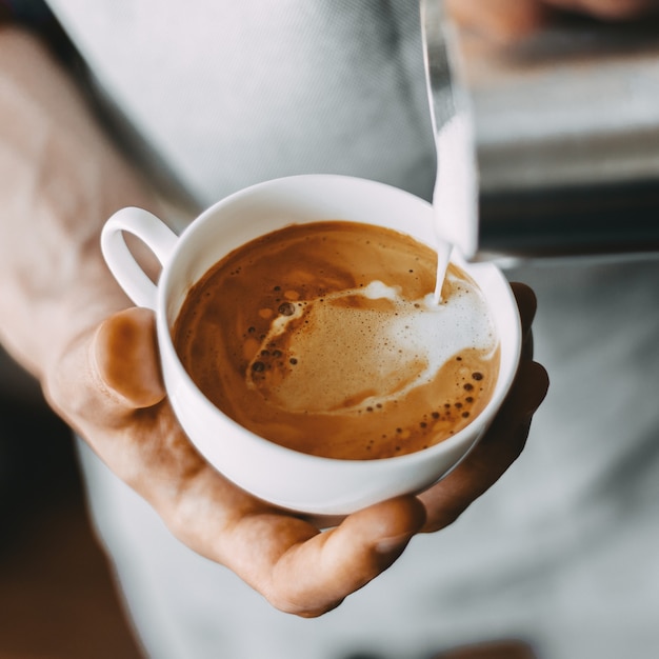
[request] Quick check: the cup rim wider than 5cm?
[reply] Yep.
